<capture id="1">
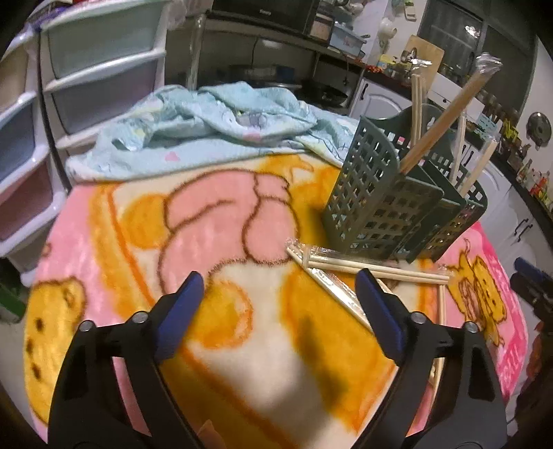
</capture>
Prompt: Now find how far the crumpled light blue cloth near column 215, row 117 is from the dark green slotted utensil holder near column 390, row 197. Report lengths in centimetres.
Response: It comes to 26.6 cm.

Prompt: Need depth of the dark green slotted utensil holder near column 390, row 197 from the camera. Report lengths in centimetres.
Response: Depth: 13.9 cm.

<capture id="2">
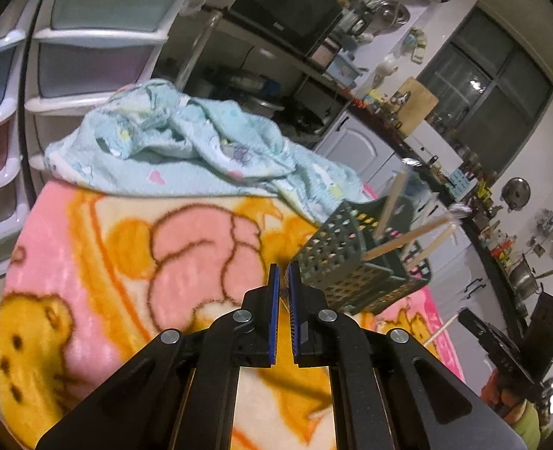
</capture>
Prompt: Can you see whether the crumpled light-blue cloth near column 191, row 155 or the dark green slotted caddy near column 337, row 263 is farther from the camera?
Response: The farther one is the crumpled light-blue cloth.

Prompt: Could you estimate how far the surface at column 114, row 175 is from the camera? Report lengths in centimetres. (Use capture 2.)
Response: I'd estimate 21.6 cm.

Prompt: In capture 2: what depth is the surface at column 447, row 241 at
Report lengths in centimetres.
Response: That's 120.7 cm.

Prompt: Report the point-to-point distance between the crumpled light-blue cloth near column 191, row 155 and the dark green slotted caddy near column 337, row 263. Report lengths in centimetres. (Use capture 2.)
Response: About 24.6 cm, straight-line.

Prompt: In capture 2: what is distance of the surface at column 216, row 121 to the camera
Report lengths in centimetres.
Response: Its depth is about 36.6 cm.

